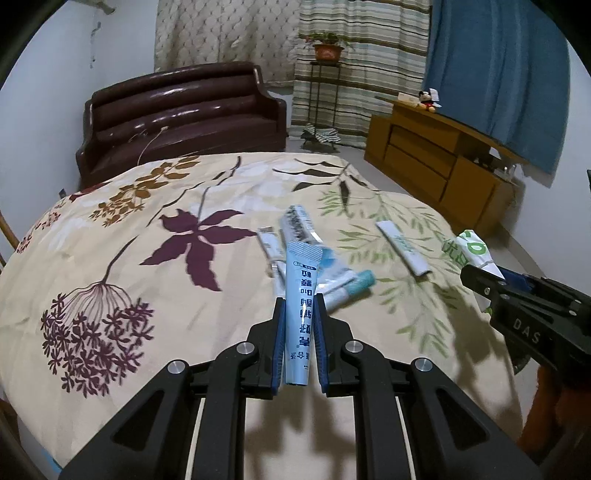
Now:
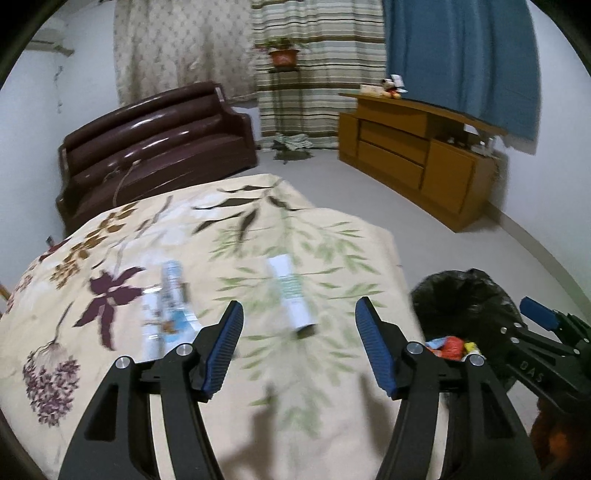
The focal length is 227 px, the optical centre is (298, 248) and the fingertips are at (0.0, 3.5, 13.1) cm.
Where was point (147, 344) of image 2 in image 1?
[284, 280]
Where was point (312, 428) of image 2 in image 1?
[443, 349]
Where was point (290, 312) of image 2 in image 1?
[411, 262]
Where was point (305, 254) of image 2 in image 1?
[403, 224]
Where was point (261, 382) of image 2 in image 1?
[398, 314]
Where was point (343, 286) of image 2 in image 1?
[436, 250]
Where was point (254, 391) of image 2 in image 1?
[395, 322]
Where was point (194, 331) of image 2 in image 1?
[340, 268]
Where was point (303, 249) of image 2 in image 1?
[400, 220]
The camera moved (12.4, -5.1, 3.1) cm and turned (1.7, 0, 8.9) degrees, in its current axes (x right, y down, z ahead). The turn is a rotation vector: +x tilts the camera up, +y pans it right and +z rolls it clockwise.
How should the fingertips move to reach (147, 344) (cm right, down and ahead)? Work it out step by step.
In image 1: (284, 280)
Lens distortion: too large to triangulate
Estimated depth ≈ 15.7 cm
Right of the camera ≈ -13.6 cm
Down from the camera ≈ 8.7 cm
Offset = (right, down, depth) - fingertips = (-13.6, 8.7, 15.7) - (0.0, 3.5, 13.1) = (-13.6, 5.2, 2.6) cm
Between the fingers? no
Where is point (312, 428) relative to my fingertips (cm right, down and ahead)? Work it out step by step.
In image 1: (443, 349)
Lens distortion: too large to triangulate
Estimated depth ≈ 11.6 cm
Right of the camera ≈ 0.9 cm
Down from the camera ≈ 12.1 cm
Offset = (right, down, depth) - fingertips = (0.9, 12.1, 11.6) - (0.0, 3.5, 13.1) = (0.9, 8.6, -1.5) cm
Between the fingers? no
